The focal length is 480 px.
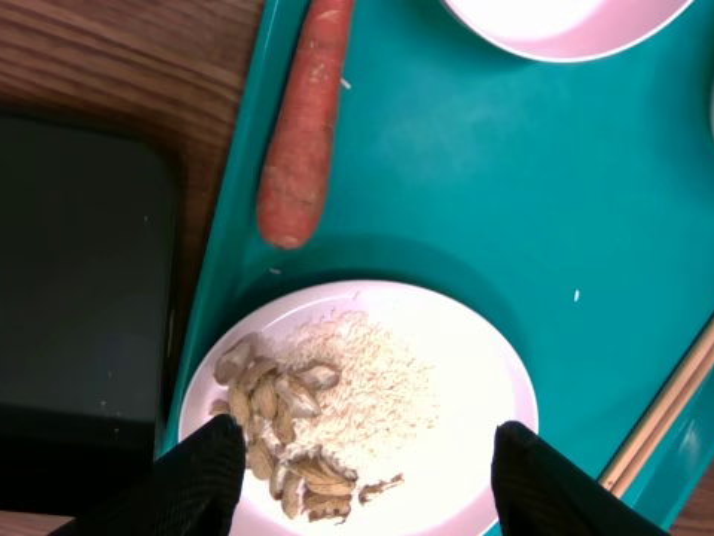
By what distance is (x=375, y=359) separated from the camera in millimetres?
248

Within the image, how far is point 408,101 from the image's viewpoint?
21.8cm

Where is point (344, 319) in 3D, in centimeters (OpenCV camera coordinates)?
(-0.6, 2.6, 24.2)

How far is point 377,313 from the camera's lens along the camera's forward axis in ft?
0.791

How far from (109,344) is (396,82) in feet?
0.622

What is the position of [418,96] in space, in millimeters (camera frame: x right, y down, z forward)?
(28, -78, 218)

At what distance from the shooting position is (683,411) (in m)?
0.278

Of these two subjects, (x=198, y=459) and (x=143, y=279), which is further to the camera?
(x=143, y=279)

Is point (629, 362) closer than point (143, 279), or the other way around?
point (143, 279)

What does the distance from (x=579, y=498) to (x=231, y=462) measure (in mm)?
60

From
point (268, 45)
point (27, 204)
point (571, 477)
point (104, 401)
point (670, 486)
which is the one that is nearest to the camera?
point (571, 477)

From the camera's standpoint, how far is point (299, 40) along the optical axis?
0.652ft

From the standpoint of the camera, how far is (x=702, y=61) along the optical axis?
21.8cm

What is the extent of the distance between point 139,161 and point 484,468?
24.3 centimetres

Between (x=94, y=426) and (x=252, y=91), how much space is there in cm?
19.4

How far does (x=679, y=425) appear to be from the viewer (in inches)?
11.04

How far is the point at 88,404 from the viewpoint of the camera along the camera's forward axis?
0.840 feet

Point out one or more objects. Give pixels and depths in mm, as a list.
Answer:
- plate (458, 374): 255 mm
- carrot (302, 136): 199 mm
